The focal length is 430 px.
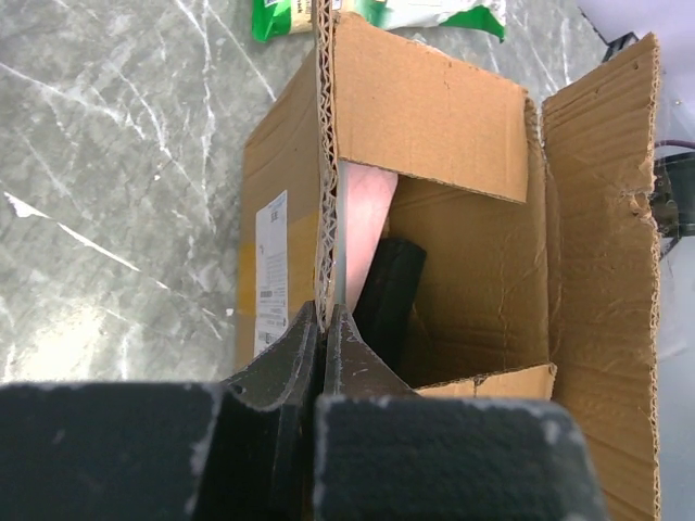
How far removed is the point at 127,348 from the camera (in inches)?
12.51

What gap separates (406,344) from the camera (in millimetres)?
357

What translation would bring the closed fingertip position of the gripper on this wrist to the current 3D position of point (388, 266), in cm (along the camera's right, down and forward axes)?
(4.0, -1.5, 19.9)

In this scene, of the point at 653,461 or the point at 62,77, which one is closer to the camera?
the point at 653,461

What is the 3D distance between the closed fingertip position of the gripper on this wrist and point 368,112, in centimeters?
11.0

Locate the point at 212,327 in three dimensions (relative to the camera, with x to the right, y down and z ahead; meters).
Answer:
(-0.109, 0.052, 0.345)

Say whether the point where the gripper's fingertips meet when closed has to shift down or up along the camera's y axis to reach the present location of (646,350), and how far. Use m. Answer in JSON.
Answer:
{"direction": "down", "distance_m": 0.029}

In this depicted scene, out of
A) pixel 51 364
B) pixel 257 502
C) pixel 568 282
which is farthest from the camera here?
pixel 51 364

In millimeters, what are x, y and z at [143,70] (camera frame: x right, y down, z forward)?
(-160, -153, 333)

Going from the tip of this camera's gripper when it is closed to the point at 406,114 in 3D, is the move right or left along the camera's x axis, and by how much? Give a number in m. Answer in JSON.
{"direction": "right", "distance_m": 0.037}

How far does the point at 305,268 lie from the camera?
18.4cm

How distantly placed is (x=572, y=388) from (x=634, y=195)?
0.389 feet

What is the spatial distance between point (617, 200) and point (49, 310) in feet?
1.223

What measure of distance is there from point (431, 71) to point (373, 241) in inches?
5.91

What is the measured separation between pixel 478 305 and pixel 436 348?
0.173 feet

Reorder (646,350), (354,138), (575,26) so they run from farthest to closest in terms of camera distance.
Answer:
(575,26) → (646,350) → (354,138)

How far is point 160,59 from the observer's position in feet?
1.114

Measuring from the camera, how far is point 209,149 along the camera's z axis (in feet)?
1.155

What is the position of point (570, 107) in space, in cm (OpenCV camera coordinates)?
(13.6, -9.4, 25.4)

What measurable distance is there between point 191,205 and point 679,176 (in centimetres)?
47.7

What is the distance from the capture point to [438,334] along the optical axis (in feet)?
1.092

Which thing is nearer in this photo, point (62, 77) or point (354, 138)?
point (354, 138)

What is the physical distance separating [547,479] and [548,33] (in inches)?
25.94

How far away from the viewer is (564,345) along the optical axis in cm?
26.4

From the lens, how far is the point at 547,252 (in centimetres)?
26.8

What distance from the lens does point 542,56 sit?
1.778ft

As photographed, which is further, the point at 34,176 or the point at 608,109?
the point at 34,176
